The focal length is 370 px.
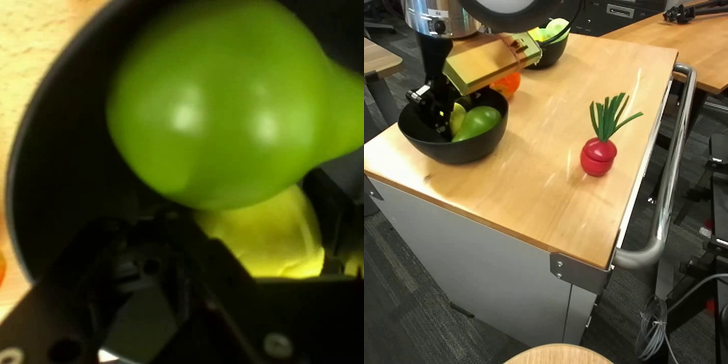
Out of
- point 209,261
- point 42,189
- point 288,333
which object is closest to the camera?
point 288,333

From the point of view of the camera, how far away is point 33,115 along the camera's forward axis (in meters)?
0.085

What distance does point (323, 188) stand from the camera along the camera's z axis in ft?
0.464

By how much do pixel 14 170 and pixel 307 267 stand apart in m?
0.104

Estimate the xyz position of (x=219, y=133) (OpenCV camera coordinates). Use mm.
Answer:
(11, -13, 104)

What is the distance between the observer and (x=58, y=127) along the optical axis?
10.4 cm

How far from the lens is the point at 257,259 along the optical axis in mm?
132

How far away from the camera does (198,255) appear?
0.094 metres

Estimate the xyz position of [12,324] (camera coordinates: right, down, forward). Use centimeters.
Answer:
(-3.7, 3.1, 8.2)

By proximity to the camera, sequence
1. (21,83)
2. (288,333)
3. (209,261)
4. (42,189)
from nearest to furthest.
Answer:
(288,333), (209,261), (42,189), (21,83)

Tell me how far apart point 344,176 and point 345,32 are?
7.0 cm

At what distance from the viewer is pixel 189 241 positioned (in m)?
0.102

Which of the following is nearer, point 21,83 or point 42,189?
point 42,189

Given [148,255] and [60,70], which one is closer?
[60,70]

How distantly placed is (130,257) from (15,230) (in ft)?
0.108

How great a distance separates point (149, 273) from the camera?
117 mm

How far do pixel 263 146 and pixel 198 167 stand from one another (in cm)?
2.0

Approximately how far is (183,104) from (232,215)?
49mm

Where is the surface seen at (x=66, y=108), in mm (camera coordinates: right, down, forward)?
(-31, -20, 101)

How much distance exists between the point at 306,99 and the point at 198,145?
33 mm

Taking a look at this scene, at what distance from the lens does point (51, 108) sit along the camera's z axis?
3.62 inches

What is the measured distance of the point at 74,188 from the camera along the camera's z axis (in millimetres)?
133

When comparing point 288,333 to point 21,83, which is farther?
point 21,83
